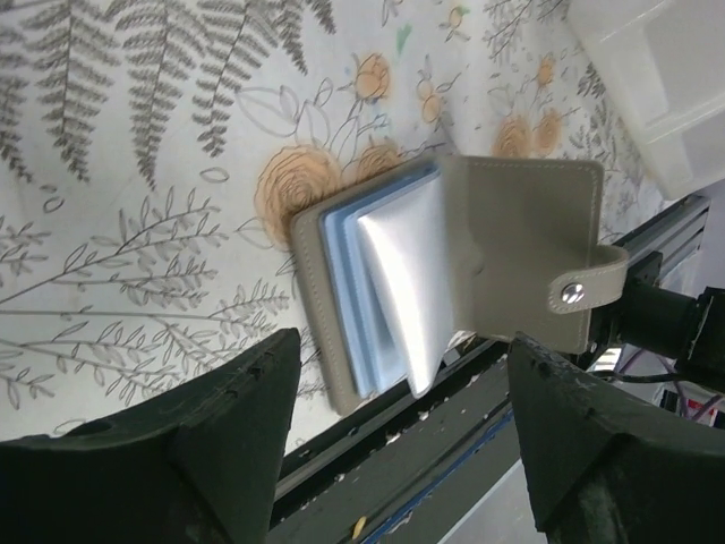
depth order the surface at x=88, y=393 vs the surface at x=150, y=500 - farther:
the surface at x=88, y=393
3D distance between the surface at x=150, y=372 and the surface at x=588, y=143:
31.9cm
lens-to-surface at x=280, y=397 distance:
12.6cm
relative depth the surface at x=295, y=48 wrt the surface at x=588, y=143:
-17.0cm
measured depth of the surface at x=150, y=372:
16.9cm
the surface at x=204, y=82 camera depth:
15.5cm
